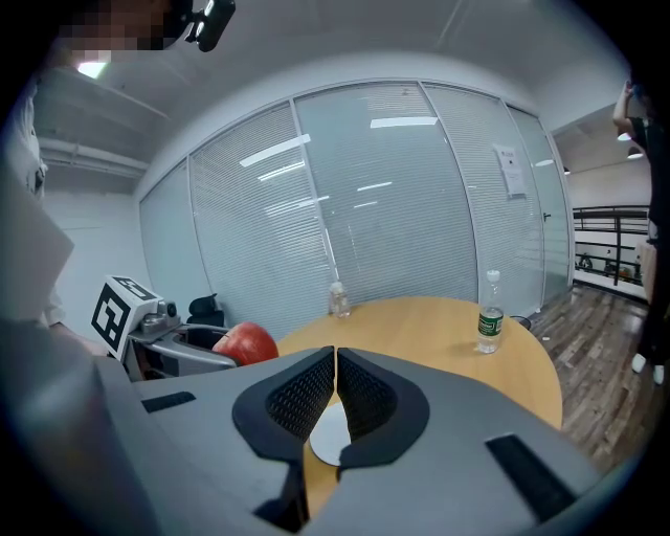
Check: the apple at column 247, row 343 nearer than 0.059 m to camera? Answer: No.
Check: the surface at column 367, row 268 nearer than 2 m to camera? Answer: Yes.
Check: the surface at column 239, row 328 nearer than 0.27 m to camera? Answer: Yes.
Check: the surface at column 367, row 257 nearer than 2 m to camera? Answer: Yes.
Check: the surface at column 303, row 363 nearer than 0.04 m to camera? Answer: No.
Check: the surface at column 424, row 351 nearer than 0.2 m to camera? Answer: No.
